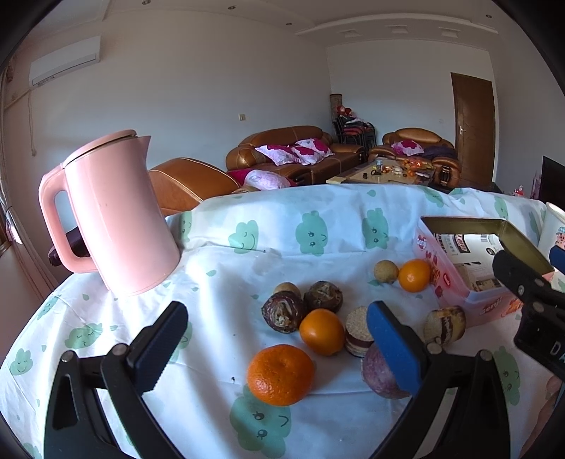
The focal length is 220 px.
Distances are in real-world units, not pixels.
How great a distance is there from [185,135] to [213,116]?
1.468 feet

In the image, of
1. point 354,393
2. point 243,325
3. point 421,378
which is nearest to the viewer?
point 421,378

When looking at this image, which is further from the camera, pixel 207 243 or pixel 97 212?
pixel 207 243

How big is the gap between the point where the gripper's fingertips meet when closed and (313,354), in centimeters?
7.4

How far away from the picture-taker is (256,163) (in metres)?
2.350

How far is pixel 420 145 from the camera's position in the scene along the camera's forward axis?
2.719m

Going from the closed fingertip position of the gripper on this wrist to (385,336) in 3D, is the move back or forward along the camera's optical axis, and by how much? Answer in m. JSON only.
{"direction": "back", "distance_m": 0.049}

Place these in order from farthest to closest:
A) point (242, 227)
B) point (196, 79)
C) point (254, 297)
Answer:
point (196, 79)
point (242, 227)
point (254, 297)

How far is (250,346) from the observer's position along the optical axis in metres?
0.172

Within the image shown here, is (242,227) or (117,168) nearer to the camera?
(117,168)

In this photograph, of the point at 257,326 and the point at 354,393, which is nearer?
the point at 354,393

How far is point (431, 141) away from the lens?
2708 mm

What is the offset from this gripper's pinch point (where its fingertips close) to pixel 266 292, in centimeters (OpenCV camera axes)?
(-1.1, 2.2, 10.7)

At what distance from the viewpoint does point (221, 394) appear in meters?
0.133

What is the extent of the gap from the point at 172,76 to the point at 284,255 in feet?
8.375

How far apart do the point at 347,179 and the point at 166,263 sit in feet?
5.289

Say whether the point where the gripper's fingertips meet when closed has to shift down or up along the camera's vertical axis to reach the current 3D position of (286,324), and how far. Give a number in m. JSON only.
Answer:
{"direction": "down", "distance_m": 0.034}

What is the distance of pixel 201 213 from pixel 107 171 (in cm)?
16.8

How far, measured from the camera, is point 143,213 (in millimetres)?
250

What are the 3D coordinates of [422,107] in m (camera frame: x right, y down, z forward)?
(2.743, -2.516, 2.758)

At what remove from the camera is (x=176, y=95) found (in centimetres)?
178.5

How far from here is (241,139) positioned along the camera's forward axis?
8.534 feet

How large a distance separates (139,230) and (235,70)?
297.6 cm

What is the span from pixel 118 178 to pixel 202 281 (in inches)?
6.67

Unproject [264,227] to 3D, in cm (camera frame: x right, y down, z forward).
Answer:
(-1.7, -2.0, 31.2)

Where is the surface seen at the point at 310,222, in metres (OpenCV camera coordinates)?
(0.049, -0.027, 0.299)

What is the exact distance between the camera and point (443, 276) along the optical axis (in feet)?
0.557
